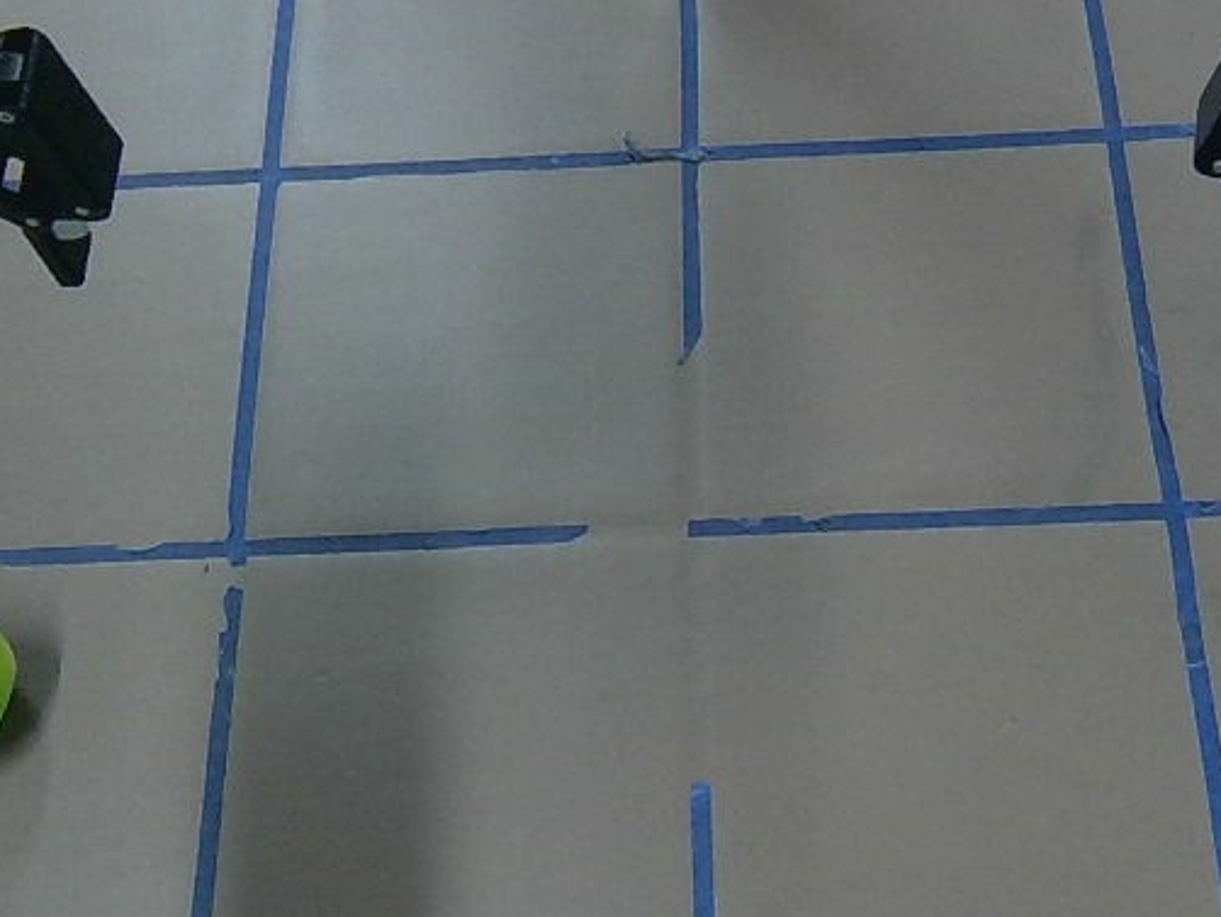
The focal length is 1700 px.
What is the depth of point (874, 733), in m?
0.834
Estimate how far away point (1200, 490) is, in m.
0.874
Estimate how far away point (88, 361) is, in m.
0.947
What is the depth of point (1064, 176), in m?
0.959
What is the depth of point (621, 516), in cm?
88.9
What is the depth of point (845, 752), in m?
0.829
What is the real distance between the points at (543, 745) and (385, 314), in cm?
27.0
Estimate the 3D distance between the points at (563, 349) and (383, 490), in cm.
12.6
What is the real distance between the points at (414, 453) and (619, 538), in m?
0.122
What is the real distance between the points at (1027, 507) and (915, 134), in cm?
24.7
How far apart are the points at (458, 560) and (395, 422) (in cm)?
9.3
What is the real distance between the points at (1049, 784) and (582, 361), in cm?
33.6
